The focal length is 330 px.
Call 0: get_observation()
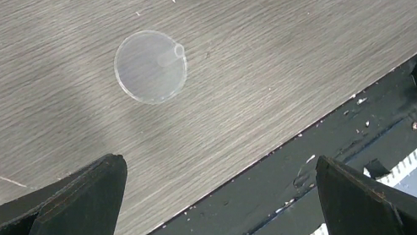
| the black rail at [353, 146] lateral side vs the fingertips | right |
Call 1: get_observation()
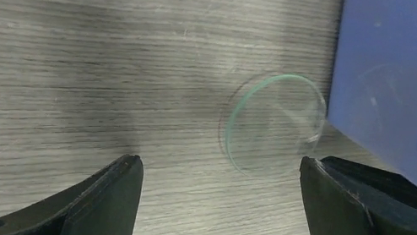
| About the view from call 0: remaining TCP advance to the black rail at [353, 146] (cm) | 14.1 |
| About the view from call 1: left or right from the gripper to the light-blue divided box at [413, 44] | right |
